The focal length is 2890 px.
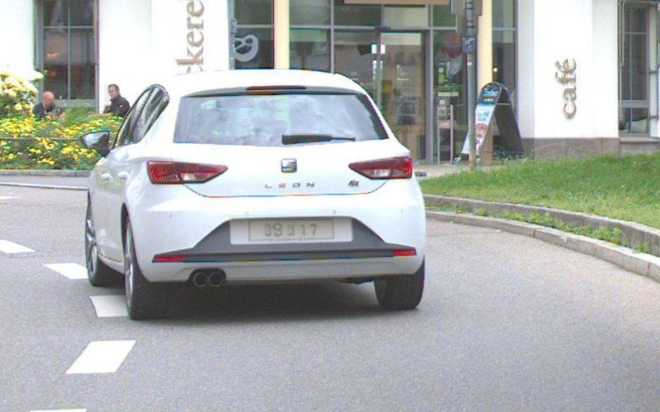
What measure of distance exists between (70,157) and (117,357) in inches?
942

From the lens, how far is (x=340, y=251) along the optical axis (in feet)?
52.6

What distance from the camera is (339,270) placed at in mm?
16130

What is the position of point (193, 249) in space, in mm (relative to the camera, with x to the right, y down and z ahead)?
(-755, 239, 16129)

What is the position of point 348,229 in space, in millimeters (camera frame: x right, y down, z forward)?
(101, 131, 16032)

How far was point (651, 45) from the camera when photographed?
168ft

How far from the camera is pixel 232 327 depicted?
16574 millimetres

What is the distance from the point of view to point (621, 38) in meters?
50.6

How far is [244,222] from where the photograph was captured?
16056 mm

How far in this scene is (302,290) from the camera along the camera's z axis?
53.2 ft

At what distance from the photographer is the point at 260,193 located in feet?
52.1

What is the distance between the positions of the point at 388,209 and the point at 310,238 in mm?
471

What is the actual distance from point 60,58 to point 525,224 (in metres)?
25.5

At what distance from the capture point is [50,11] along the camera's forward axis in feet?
160

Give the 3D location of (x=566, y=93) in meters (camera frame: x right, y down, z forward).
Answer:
(4.07, -1.92, 49.66)

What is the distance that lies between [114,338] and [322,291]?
1.18 m

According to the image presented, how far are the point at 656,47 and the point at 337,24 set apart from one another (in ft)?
21.2
